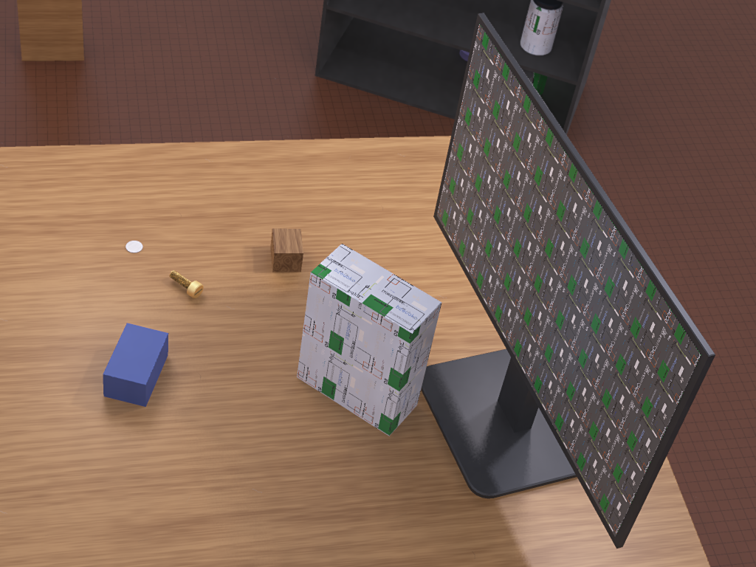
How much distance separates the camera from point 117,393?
1715 millimetres

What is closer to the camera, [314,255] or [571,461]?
[571,461]

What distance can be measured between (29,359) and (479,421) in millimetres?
598

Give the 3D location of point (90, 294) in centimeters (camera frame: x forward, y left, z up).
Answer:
(184.1, 39.7, -1.5)

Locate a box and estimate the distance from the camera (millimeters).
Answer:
(366,338), 1649 millimeters

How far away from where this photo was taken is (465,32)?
3.258 m

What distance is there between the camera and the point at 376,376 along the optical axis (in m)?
1.681

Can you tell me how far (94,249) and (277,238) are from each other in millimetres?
261

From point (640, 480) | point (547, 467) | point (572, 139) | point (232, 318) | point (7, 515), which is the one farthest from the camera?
point (572, 139)

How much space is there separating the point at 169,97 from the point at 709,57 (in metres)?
1.498

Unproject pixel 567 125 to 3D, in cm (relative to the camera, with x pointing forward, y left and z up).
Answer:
(327.2, -46.5, 38.7)

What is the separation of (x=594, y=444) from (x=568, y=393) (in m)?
0.072

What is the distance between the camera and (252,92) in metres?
3.341

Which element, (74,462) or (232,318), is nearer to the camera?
(74,462)

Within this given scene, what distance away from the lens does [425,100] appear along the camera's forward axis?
3394 millimetres

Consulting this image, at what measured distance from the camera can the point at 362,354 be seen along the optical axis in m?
1.673

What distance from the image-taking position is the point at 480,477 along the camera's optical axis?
170.2 cm

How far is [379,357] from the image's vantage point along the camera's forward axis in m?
1.656
